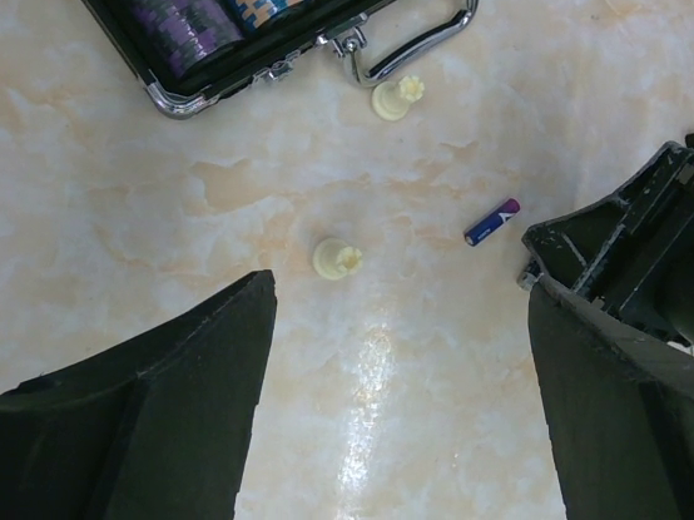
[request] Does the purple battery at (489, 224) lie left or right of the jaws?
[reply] Right.
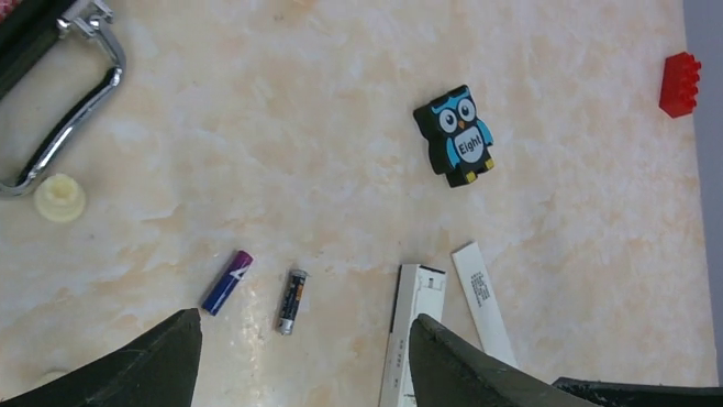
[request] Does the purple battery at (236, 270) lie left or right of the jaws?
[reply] Left.
